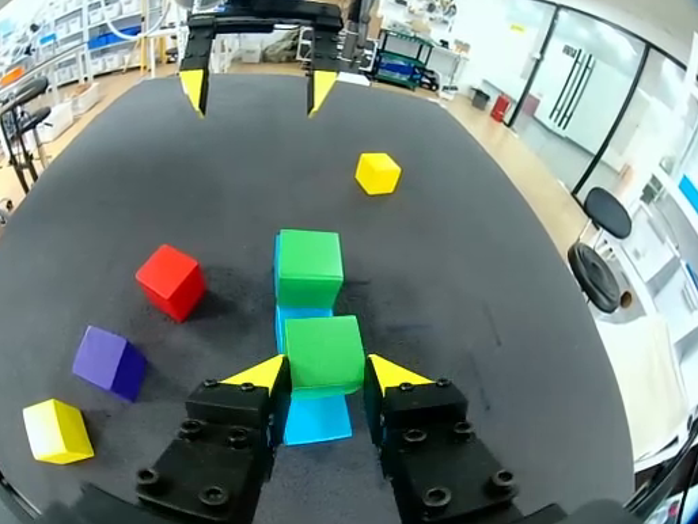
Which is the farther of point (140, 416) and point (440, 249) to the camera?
point (440, 249)

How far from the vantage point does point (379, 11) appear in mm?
2873

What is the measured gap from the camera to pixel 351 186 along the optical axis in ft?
0.910

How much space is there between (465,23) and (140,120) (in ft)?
16.723

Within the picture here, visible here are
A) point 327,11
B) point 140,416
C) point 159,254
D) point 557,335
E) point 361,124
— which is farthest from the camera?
point 361,124

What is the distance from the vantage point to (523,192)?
2242 mm

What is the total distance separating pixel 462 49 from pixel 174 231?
508.1 centimetres

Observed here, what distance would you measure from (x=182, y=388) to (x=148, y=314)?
0.056 metres

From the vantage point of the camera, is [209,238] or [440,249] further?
[440,249]

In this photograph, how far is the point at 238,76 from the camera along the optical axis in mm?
437

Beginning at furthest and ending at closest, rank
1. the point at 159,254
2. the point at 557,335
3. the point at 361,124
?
the point at 361,124 → the point at 557,335 → the point at 159,254

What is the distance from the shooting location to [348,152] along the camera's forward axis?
320mm

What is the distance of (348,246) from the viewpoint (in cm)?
22.6

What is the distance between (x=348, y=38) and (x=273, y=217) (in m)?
2.492

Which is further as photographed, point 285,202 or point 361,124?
point 361,124

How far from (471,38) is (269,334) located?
5.298 m

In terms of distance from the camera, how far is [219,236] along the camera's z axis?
0.666ft

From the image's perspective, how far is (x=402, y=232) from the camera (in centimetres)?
25.2

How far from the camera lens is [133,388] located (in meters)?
0.114

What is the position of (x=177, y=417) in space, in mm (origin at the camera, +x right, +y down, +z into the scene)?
(-93, 86, 119)

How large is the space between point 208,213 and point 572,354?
1.184 feet

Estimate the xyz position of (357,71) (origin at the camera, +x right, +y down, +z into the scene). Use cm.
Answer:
(9.7, -170.5, 215.8)

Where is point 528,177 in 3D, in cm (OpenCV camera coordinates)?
(194.3, -89.2, 254.7)
